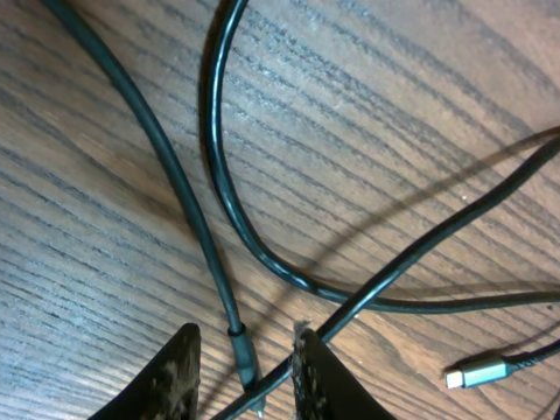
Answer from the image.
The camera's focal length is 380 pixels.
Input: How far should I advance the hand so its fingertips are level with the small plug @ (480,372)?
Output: about 2.2 in
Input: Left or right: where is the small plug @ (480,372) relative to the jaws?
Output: right
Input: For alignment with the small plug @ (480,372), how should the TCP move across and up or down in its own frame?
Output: right by 4.3 in, then down by 3.0 in
